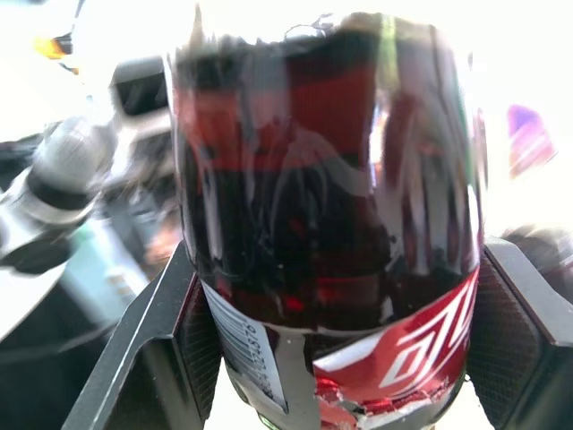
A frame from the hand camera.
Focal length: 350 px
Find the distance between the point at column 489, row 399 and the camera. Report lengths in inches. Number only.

2.6

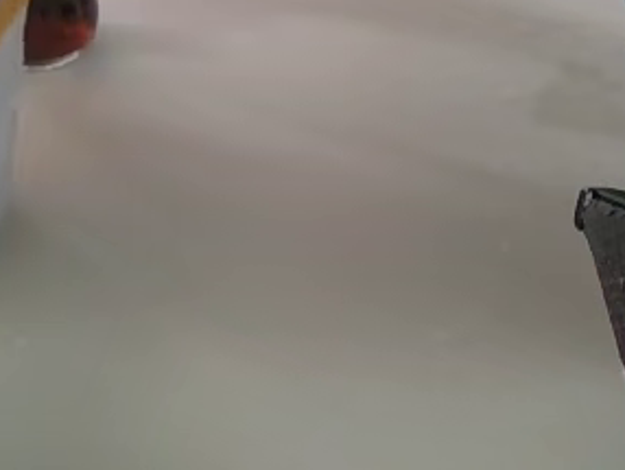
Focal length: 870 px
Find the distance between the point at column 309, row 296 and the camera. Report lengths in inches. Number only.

11.9

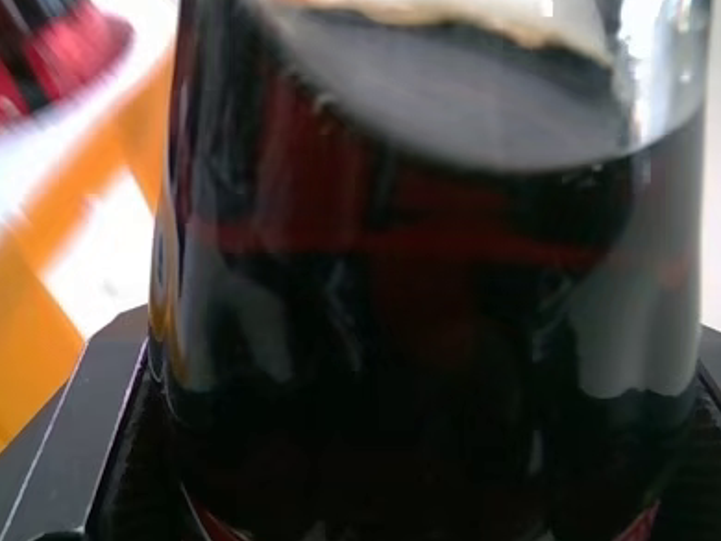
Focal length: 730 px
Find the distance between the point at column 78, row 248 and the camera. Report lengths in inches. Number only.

5.9

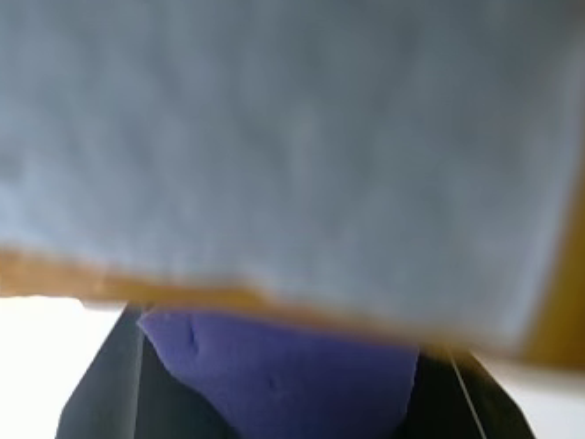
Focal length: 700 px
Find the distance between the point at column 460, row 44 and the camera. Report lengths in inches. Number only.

2.0

